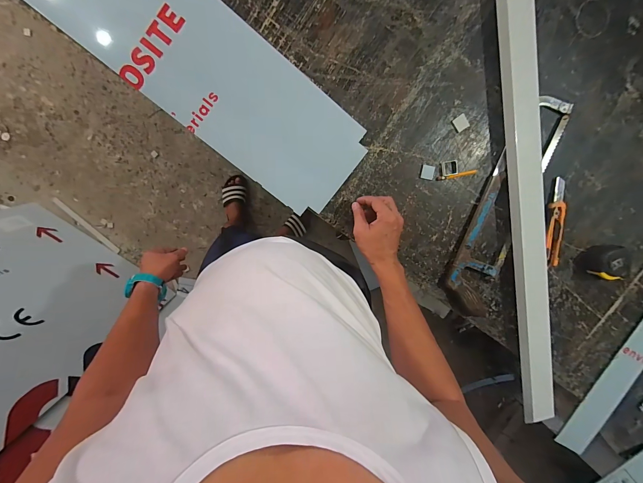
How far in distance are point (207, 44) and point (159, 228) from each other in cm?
107.2

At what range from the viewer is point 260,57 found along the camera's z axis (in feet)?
1.635

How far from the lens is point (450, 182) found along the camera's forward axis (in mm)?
558

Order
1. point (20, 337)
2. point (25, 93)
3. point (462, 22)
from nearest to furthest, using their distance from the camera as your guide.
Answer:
point (462, 22) → point (20, 337) → point (25, 93)

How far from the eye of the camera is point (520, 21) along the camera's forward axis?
0.492m

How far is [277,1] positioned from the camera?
1.594ft

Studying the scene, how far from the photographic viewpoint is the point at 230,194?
1310 millimetres

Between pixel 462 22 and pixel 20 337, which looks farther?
pixel 20 337

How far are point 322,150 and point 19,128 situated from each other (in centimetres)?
153.2

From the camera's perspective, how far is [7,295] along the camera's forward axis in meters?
0.967

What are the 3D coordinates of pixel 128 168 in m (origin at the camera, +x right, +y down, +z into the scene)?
(-0.882, -0.333, 1.283)

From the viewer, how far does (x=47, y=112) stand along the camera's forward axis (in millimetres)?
1238

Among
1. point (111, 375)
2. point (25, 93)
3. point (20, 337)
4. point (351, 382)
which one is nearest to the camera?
point (351, 382)

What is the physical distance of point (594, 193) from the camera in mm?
591

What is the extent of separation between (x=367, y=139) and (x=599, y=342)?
2.300 feet

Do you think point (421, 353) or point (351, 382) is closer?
point (351, 382)

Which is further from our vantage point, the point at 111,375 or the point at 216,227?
the point at 216,227

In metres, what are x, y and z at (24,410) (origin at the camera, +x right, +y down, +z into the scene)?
(-0.824, 0.467, 0.776)

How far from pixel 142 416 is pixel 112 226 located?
1.441 metres

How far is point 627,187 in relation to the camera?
59.9 cm

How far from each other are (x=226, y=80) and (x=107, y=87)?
1.131 metres

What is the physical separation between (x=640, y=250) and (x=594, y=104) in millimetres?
342

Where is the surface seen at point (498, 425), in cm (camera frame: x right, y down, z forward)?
(101.6, 105.1, 160.9)
